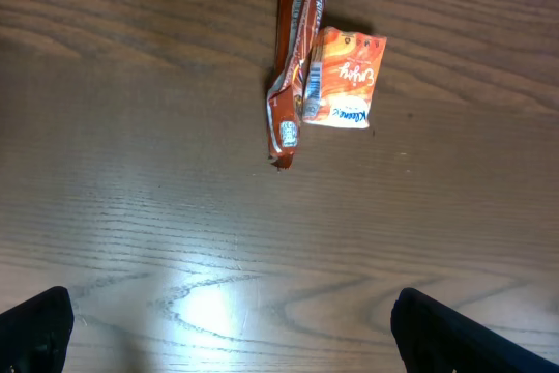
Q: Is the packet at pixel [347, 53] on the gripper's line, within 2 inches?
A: No.
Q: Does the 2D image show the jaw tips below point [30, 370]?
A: No.
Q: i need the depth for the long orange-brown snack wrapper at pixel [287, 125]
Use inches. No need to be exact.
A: Roughly 10 inches.
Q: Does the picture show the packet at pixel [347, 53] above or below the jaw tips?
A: Above.
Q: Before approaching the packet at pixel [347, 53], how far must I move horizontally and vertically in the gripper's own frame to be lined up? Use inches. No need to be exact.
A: Right by 3 inches and up by 2 inches.
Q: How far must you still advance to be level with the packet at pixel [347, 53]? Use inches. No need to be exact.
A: Roughly 8 inches.
